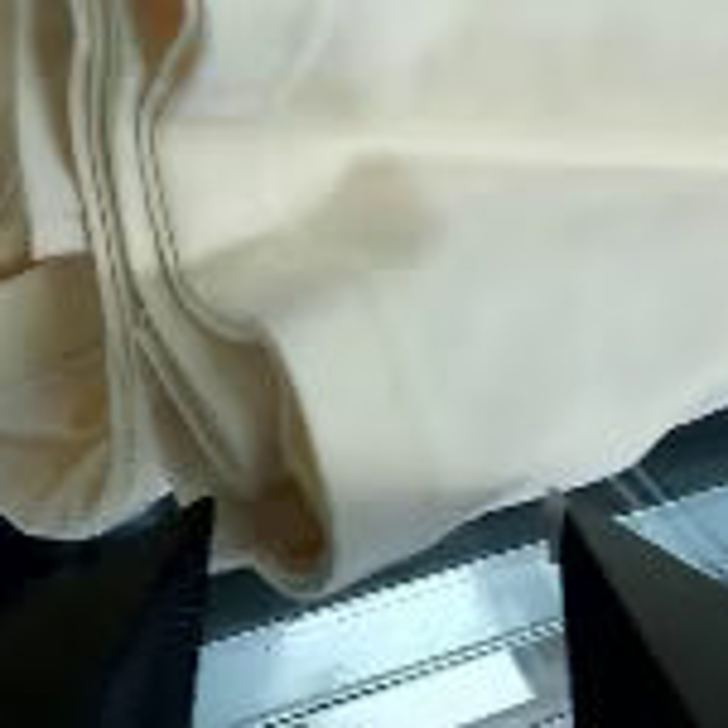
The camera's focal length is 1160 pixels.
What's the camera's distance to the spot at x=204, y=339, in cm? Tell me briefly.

Looks like 18.7 cm.

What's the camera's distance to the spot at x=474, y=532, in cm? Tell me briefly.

Looks like 33.4 cm.

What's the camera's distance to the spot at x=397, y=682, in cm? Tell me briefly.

Looks like 35.5 cm.

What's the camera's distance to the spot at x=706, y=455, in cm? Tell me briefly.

Looks like 37.0 cm.

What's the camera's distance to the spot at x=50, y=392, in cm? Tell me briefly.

Looks like 22.3 cm.

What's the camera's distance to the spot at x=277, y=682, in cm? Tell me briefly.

Looks like 33.4 cm.

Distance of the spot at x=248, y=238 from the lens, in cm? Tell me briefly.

Depth: 19.2 cm.

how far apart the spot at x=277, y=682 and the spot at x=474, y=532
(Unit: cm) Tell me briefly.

Around 7.2 cm, point to point.

